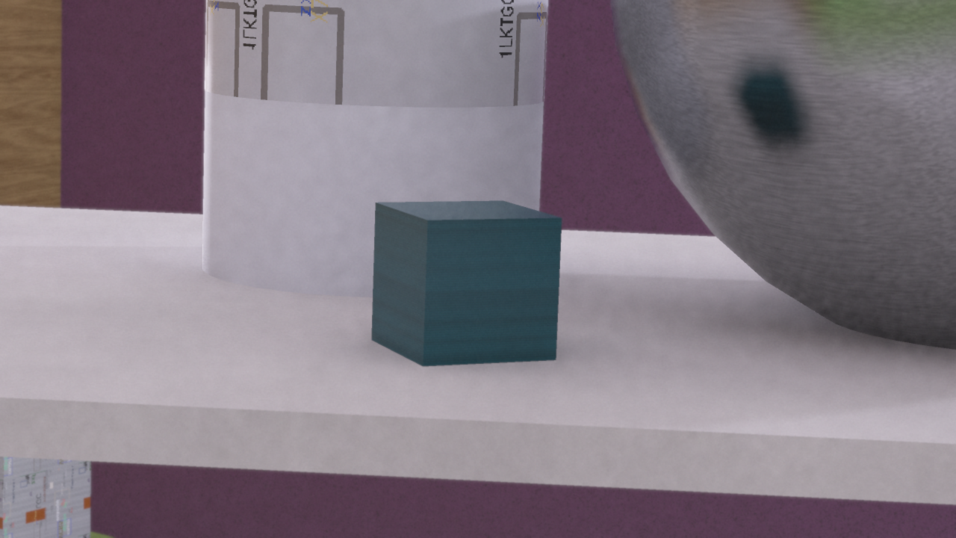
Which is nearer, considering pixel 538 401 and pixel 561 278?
pixel 538 401

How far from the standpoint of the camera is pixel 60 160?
15.154 feet

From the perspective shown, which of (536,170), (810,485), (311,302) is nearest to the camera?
(810,485)

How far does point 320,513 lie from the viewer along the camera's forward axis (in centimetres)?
430.9

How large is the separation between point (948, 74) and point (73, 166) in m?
4.371

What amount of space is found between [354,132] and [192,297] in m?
0.048

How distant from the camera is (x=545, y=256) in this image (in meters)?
0.367

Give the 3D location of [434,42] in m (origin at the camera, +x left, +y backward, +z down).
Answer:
(0.009, -0.427, -0.047)

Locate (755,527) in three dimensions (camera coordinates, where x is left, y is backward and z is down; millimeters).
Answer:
(-503, -3745, 468)

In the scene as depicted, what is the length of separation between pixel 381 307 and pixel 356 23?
0.242 ft

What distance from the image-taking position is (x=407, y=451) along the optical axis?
12.64 inches

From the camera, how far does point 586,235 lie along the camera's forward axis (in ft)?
1.792

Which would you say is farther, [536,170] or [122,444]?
[536,170]

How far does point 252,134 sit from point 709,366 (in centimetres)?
12.0

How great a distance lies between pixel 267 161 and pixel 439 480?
12.207 ft

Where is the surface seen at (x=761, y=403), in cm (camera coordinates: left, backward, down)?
(-4.7, -34.0, 2.2)

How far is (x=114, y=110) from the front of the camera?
177.73 inches

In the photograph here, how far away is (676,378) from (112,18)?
425.2 cm

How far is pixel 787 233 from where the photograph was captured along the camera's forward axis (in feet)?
1.264

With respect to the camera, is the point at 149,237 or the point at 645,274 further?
the point at 149,237

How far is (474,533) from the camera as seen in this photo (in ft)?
13.431

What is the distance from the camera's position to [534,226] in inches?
14.37

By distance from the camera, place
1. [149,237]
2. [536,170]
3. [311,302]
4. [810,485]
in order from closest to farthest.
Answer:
[810,485] → [311,302] → [536,170] → [149,237]
